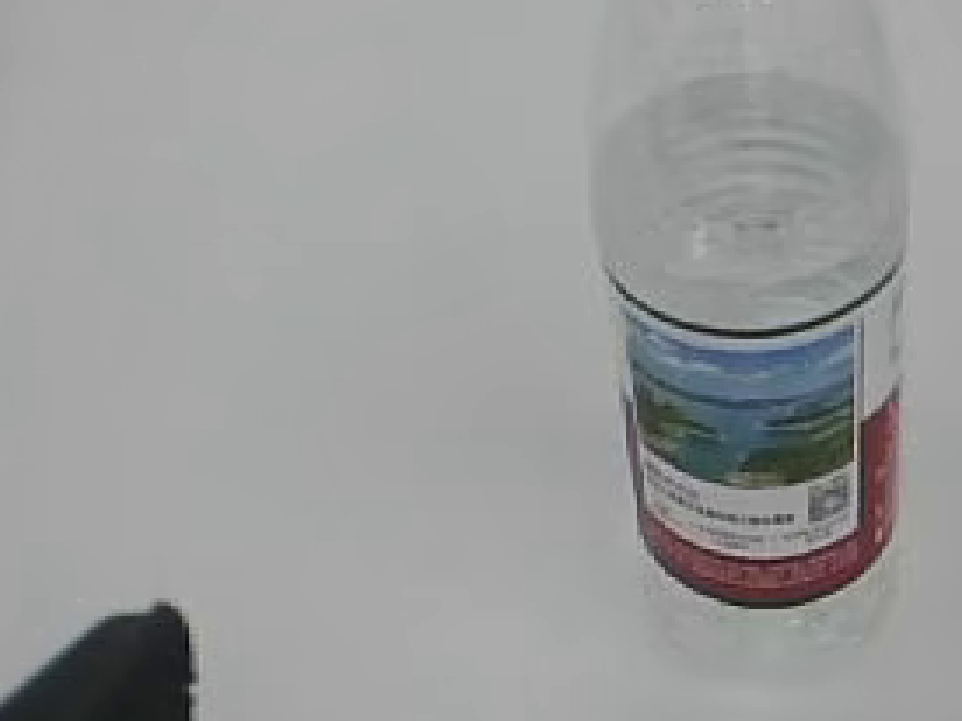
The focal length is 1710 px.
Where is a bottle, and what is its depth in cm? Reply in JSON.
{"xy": [750, 173], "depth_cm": 31.8}
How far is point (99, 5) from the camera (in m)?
0.637
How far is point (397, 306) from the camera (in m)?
0.516
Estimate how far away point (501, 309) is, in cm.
51.3
